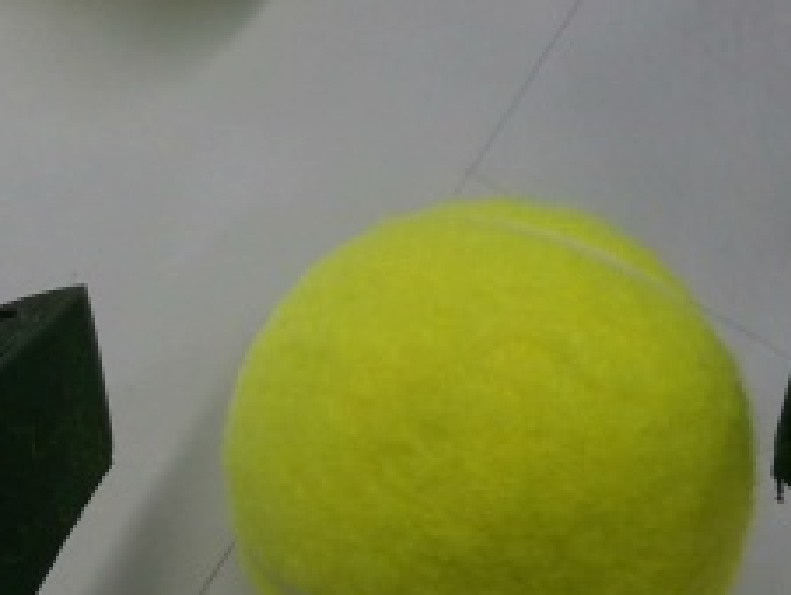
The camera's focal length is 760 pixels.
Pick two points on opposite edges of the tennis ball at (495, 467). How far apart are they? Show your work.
Physical span: about 5.7 cm
Edges: (225, 467), (750, 467)
Span in pixels = 750 - 225 = 525 px
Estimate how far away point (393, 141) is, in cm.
15.8
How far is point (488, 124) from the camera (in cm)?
16.4
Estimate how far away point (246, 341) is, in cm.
13.7
